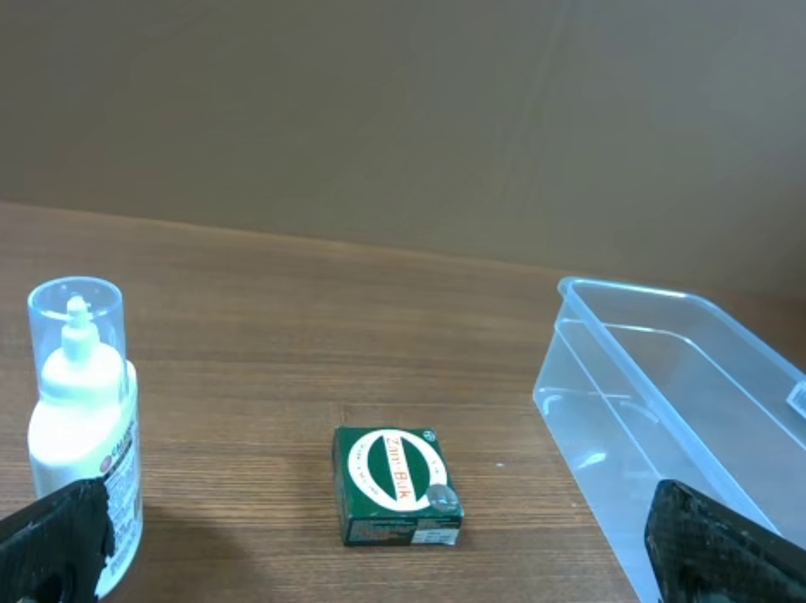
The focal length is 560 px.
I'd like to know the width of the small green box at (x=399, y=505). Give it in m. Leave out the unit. 0.063
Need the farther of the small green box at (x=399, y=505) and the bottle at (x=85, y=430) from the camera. small green box
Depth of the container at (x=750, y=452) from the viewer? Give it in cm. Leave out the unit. 37.6
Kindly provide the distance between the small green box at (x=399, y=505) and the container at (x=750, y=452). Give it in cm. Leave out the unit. 25.7
